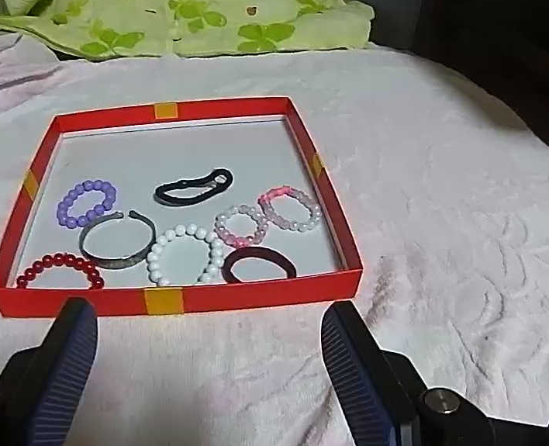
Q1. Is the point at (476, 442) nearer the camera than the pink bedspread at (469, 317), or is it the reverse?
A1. Between the point at (476, 442) and the pink bedspread at (469, 317), the one more in the foreground is the point at (476, 442).

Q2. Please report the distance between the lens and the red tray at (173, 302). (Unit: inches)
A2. The red tray at (173, 302) sits 12.4 in from the camera.

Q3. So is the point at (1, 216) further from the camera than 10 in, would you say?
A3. yep

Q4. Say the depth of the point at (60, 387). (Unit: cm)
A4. The z-distance from the camera to the point at (60, 387) is 8.6 cm.

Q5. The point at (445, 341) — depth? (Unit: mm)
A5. The point at (445, 341) lies at roughly 319 mm from the camera.

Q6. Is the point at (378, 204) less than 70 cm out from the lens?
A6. yep

